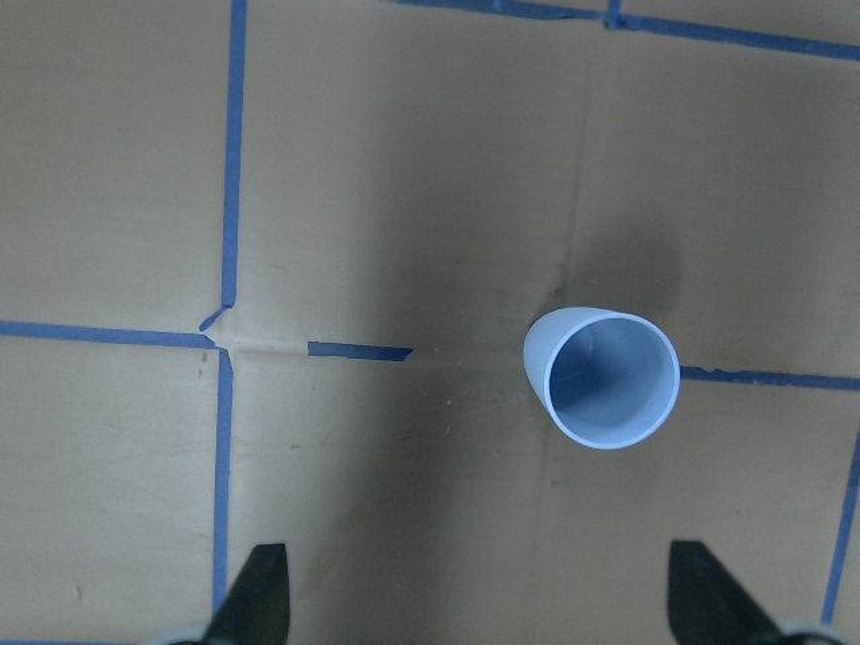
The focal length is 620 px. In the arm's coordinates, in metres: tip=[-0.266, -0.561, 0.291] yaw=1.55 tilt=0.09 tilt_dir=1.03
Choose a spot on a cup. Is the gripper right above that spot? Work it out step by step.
Cup: at (601, 366)
Spot straight below the gripper: (421, 346)
Gap right in the image ≈ 0.126 m
Gap up in the image ≈ -0.013 m
Image right, in the arm's axes = (cos(yaw), sin(yaw)) = (cos(1.55), sin(1.55)) = (0.021, 1.000)
Image up, in the arm's axes = (-sin(yaw), cos(yaw)) = (-1.000, 0.021)
Move = gap right × image right + gap up × image up = 0.126 × (0.021, 1.000) + (-0.013) × (-1.000, 0.021) = (0.016, 0.126) m
New position = tip + move = (-0.266, -0.561) + (0.016, 0.126) = (-0.250, -0.435) m
Distance to move = √(0.016² + 0.126²) = 0.127 m
Lined up (within 0.02 m)? 0.127 ≥ 0.02, so no
